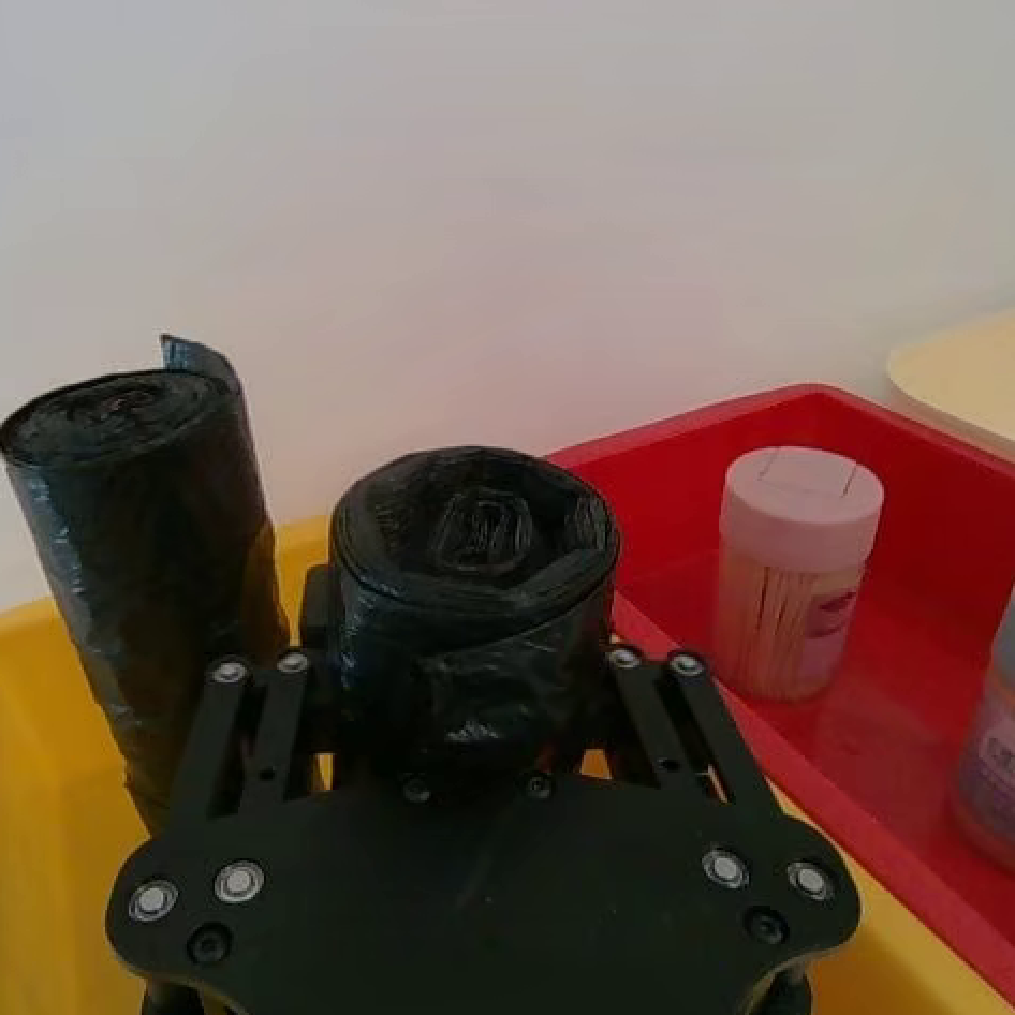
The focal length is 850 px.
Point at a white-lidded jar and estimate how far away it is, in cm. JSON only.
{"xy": [799, 505], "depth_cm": 27.1}
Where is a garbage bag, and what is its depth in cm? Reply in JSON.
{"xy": [131, 466], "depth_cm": 15.4}
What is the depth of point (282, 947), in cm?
9.4
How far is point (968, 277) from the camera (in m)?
0.49
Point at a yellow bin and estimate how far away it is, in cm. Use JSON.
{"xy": [41, 831], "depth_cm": 25.7}
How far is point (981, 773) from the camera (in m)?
0.24
